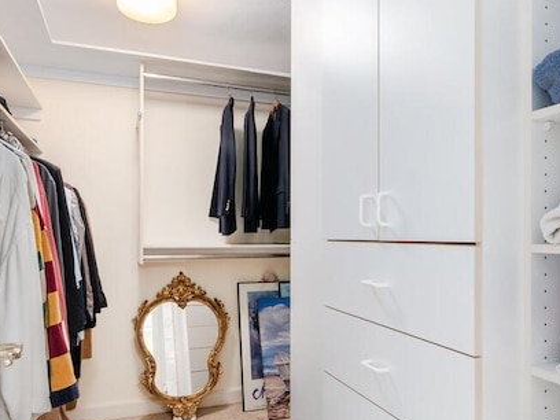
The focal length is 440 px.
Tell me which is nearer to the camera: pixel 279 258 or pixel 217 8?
pixel 217 8

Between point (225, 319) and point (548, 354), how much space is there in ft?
7.65

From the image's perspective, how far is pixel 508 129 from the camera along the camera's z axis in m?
0.89

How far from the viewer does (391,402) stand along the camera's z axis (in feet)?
3.44

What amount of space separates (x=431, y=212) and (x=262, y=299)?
227 centimetres

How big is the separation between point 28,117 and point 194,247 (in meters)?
1.26

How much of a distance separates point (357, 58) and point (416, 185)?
47 cm

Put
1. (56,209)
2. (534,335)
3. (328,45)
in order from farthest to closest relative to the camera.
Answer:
(56,209) → (328,45) → (534,335)

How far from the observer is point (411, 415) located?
0.98m

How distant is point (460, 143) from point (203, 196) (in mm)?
2328

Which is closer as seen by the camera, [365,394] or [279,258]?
[365,394]

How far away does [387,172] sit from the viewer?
1.11m

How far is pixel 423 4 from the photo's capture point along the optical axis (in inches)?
40.2

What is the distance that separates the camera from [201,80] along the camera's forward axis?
9.49ft

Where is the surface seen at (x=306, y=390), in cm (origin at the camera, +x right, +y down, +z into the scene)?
(11, 73, 174)

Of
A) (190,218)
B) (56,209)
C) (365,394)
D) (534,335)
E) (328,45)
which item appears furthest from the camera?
(190,218)

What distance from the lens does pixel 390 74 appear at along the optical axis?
1124 millimetres

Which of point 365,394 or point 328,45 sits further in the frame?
point 328,45

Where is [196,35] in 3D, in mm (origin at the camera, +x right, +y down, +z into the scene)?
(-501, -1048, 2734)

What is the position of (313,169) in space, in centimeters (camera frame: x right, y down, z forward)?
(13, -16, 175)

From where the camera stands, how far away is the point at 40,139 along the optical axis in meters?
2.78

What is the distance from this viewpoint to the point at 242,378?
2948 millimetres

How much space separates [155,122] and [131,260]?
3.02 feet
